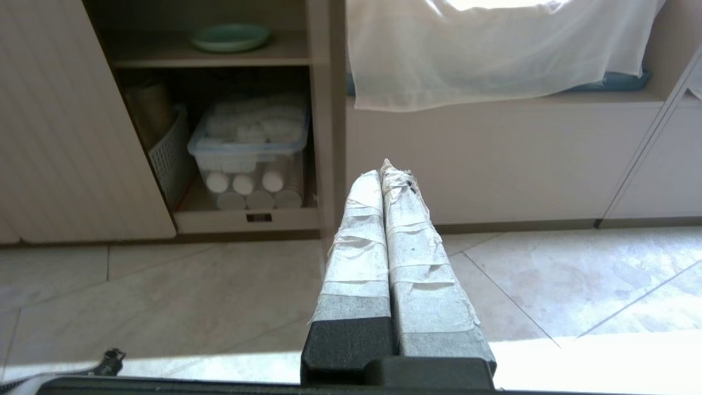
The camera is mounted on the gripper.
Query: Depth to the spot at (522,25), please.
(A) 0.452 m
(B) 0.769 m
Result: (B)
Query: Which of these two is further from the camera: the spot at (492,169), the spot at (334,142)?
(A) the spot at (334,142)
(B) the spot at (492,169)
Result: (B)
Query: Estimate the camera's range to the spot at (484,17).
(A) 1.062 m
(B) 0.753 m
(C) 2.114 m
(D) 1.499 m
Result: (B)
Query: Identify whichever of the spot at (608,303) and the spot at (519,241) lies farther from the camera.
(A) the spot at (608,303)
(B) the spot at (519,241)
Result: (B)
